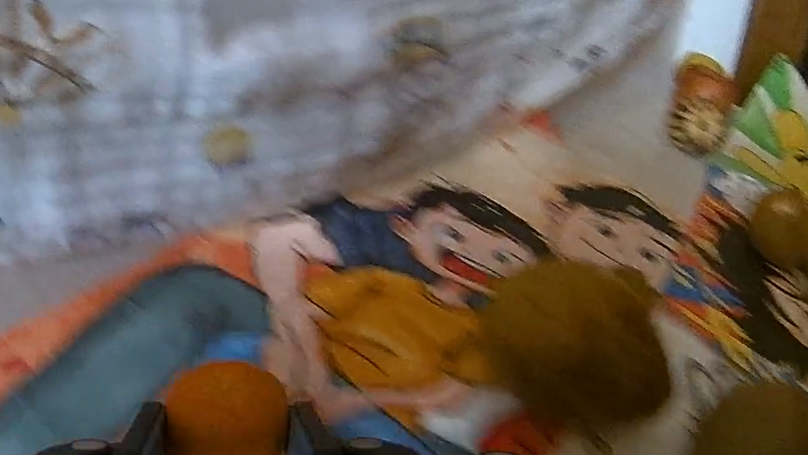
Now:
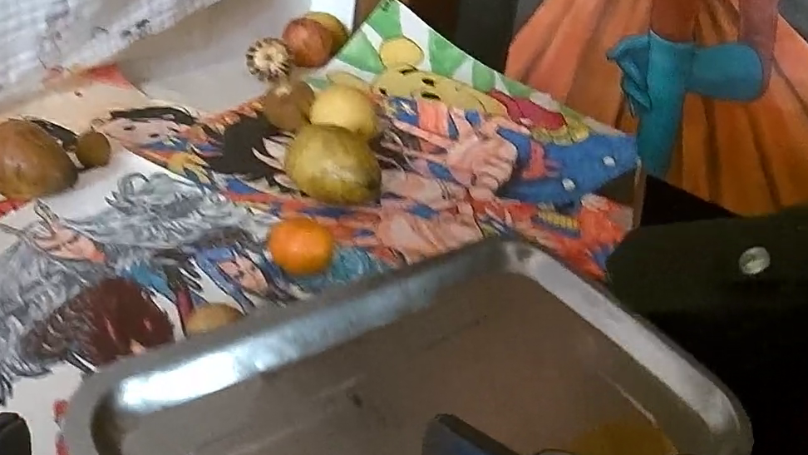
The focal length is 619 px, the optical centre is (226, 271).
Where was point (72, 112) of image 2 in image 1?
[510, 181]
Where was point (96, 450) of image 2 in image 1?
out of view
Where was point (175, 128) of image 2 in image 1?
[664, 243]
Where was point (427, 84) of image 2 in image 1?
out of view
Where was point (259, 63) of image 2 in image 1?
[693, 131]
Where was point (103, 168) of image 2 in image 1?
hidden
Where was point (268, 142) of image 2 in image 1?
[773, 290]
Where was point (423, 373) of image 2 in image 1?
out of view
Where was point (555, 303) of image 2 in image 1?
out of view
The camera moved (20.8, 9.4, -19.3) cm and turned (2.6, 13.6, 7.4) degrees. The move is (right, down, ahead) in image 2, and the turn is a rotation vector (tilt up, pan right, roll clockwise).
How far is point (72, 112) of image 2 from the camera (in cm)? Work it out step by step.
Match in image 1: (510, 181)
Lens distortion: too large to triangulate
Depth by eye ~ 52.8 cm
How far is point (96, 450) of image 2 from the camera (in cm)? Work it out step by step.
Match in image 1: out of view, so can't triangulate
Depth by eye ~ 21.5 cm
